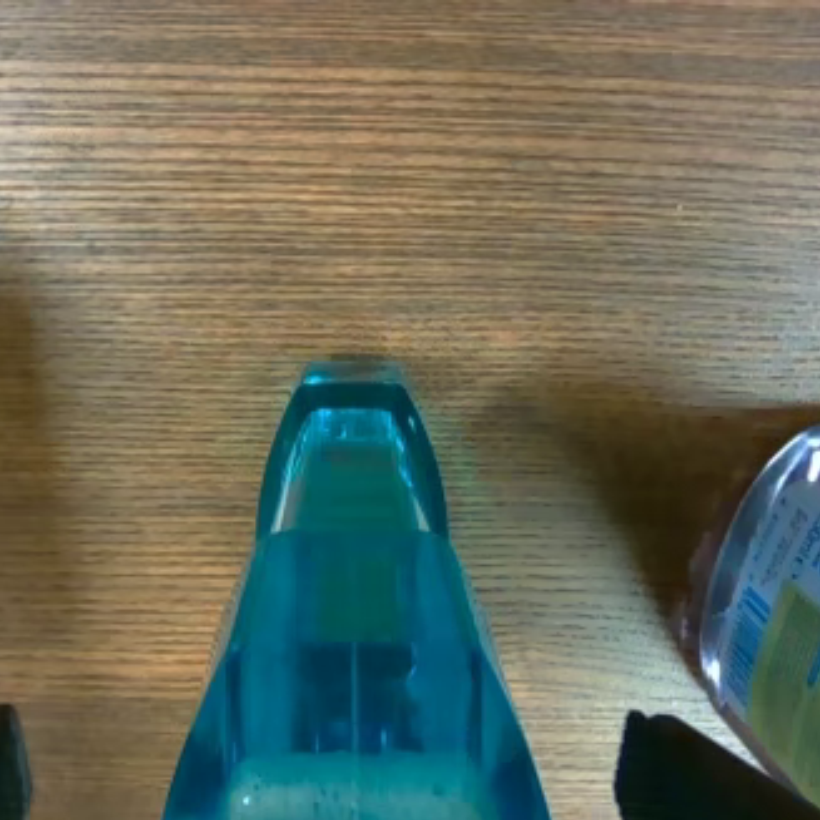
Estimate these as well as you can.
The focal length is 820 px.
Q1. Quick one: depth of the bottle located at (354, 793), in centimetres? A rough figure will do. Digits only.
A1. 6

